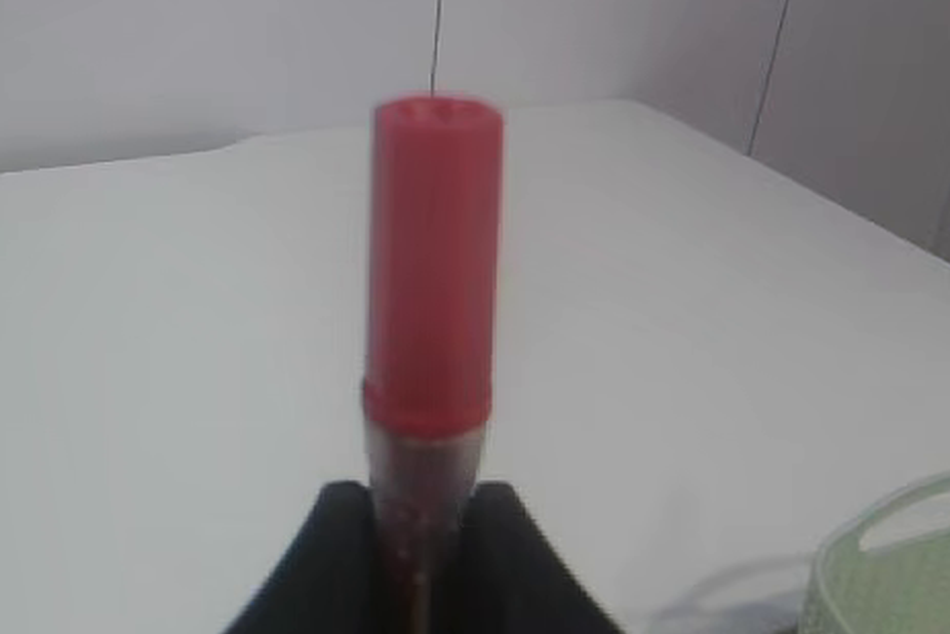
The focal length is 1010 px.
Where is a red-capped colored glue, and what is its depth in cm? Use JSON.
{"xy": [436, 159], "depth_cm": 9.5}
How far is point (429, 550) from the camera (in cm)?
10.9
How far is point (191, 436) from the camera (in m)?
0.505
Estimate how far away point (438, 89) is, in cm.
89.6
